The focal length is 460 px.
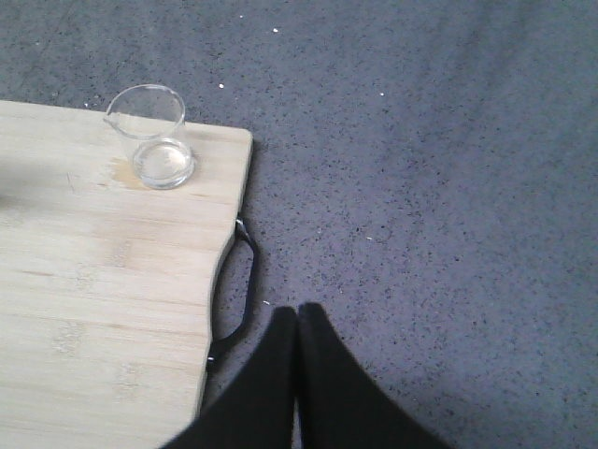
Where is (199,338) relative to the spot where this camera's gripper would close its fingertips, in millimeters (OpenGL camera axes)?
(-64, -44, -164)

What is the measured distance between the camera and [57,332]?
0.909ft

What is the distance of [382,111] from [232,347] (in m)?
0.254

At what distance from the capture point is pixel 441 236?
355 mm

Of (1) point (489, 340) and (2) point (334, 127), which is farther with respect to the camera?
(2) point (334, 127)

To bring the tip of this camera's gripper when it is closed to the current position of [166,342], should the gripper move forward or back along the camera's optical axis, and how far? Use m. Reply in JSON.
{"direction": "forward", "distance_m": 0.161}

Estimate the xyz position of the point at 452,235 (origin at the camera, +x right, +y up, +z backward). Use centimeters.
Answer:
(11.7, -1.6, -35.7)

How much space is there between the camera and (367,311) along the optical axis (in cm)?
31.7

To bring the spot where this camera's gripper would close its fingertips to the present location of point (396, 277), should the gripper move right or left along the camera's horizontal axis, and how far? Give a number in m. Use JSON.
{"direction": "right", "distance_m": 0.068}

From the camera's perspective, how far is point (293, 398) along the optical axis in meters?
0.084

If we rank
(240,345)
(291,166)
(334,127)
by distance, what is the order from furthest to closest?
(334,127) → (291,166) → (240,345)

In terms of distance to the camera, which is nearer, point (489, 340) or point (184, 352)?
point (184, 352)

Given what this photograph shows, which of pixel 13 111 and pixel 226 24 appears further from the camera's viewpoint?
pixel 226 24

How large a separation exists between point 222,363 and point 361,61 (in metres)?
0.323

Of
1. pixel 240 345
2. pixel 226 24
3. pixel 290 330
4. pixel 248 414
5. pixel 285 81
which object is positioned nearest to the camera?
pixel 248 414

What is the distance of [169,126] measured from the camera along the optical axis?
325mm

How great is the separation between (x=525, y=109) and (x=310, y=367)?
0.433m

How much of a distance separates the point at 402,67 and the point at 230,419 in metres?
0.448

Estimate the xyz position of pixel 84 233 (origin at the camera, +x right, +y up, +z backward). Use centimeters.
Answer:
(-15.0, -1.3, -31.6)

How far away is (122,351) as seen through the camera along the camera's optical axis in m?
0.274

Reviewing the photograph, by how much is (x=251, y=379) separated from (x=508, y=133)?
408 mm

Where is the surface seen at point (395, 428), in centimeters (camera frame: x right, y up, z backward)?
(1.3, -3.0, -6.5)

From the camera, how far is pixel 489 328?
12.46 inches

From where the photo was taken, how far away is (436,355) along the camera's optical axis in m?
0.303

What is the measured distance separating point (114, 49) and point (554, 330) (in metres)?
0.450

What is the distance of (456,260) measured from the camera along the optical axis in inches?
13.57

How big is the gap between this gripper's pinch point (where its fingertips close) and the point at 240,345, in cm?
19.4
